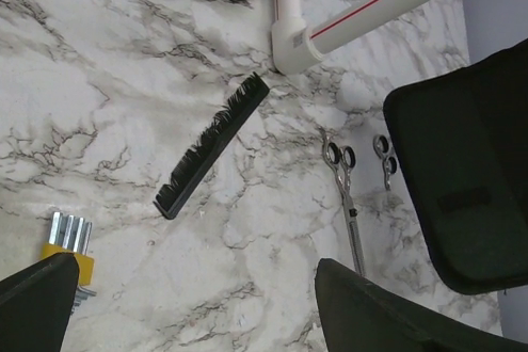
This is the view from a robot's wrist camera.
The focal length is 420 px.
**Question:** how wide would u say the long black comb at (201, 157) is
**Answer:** About 0.9 inches.

